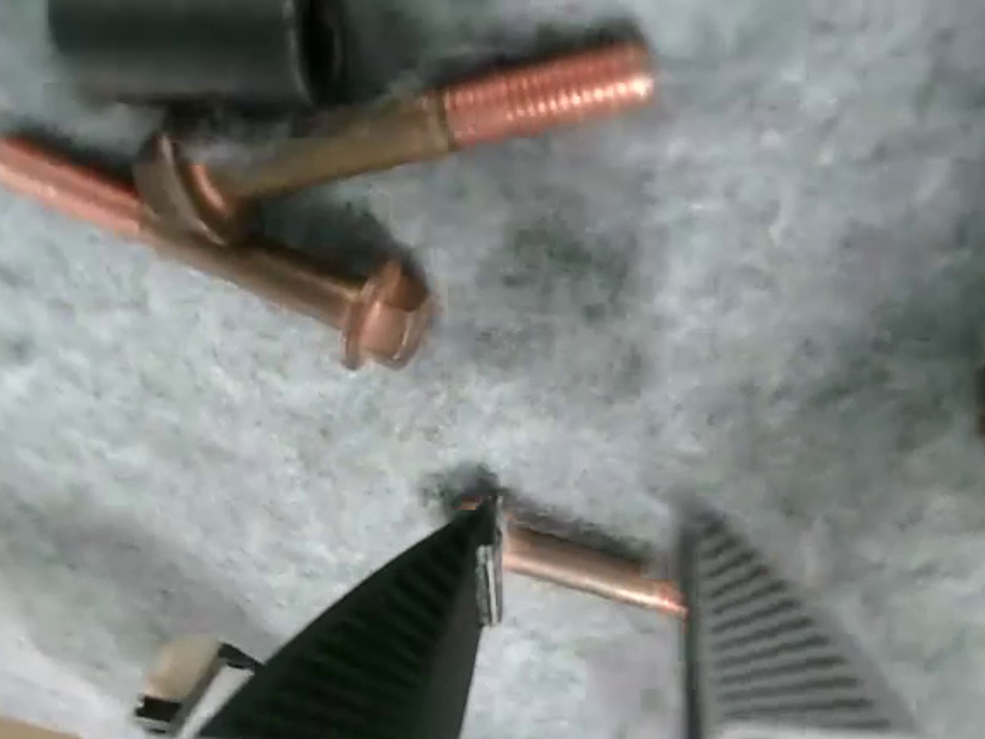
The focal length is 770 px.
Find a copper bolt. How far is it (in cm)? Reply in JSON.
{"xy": [589, 85], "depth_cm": 10.4}
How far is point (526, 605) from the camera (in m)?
0.185
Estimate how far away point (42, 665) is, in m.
0.253
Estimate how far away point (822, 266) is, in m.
0.119
